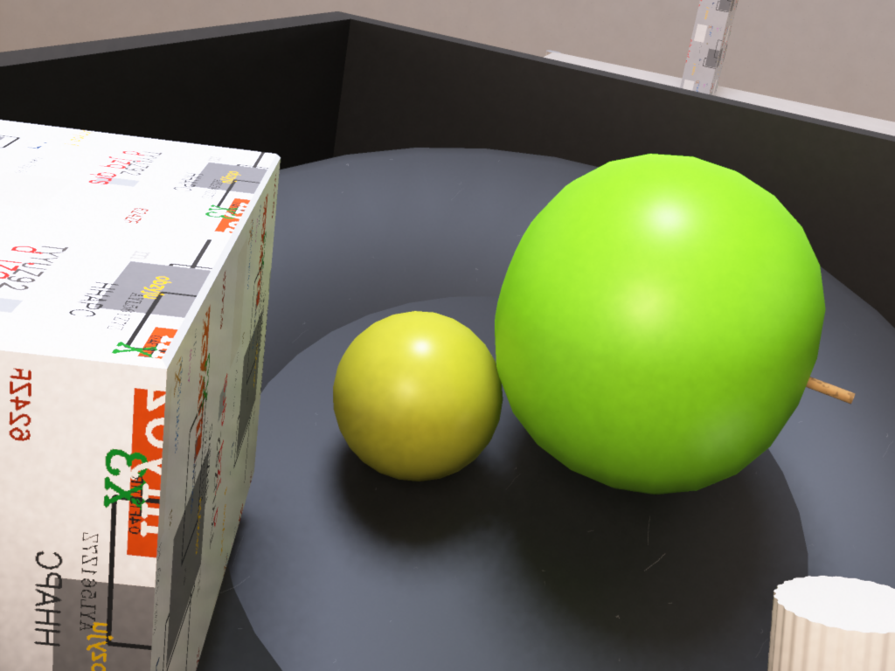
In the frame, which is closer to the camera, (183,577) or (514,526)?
(183,577)

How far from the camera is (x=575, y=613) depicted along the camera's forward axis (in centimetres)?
27.6

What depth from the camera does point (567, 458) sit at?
0.880ft

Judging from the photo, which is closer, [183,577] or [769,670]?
[183,577]

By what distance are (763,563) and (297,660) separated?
11.3 cm

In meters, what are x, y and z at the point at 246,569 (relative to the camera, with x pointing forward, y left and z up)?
(0.273, 0.045, -0.052)

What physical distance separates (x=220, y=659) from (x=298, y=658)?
0.017 metres

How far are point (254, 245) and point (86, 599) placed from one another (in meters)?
0.087

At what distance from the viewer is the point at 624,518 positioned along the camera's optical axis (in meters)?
0.296

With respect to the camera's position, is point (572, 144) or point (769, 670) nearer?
point (769, 670)

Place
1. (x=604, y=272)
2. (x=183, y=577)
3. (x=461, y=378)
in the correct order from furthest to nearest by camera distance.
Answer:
(x=461, y=378), (x=604, y=272), (x=183, y=577)

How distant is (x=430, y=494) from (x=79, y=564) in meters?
0.148

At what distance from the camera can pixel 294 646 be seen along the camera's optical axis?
0.858ft

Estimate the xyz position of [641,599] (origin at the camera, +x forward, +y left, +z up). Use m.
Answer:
(0.281, -0.045, -0.061)

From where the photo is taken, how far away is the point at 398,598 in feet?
0.896

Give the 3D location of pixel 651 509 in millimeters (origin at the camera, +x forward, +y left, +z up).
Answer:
(299, -50, -43)

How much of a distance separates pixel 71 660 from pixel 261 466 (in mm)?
136

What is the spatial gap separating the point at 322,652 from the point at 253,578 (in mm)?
23

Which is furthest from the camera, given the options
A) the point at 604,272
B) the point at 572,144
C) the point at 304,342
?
the point at 572,144

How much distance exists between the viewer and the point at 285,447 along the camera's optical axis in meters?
0.297

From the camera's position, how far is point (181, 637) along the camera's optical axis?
184 mm

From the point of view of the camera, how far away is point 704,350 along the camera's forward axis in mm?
243

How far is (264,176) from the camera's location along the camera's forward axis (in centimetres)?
23.5
